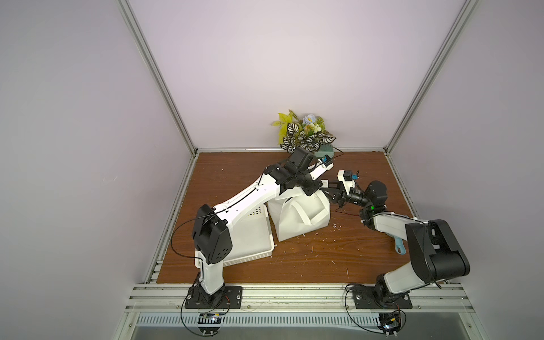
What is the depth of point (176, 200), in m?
1.08
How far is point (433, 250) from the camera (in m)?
0.46
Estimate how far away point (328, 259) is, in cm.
84.1
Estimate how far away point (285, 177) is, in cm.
57.7
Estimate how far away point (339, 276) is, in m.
0.80
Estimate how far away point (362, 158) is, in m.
1.20
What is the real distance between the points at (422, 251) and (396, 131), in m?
0.85
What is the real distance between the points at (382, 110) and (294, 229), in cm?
75.1
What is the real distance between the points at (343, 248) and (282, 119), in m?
0.68
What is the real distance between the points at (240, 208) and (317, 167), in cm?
31.7
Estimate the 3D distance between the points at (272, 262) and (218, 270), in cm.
29.7
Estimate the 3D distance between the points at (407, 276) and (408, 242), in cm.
12.5
